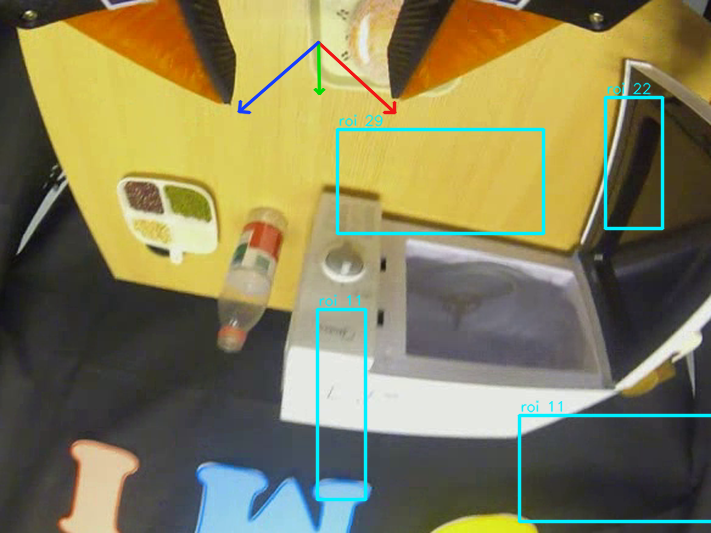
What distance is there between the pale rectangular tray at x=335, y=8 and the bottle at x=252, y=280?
About 349 mm
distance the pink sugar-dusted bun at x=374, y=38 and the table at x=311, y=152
About 188 mm
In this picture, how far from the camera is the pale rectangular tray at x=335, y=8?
About 282 mm
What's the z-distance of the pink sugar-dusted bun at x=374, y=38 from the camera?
About 273 mm
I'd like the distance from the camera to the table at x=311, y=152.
About 435 mm
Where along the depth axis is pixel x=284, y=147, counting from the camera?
About 429 mm
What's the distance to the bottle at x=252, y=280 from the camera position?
About 444 mm
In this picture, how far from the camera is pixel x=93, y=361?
About 632 mm
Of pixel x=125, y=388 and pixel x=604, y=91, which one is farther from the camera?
Pixel x=125, y=388
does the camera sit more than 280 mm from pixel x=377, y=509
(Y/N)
Y
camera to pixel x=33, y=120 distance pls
About 550 mm
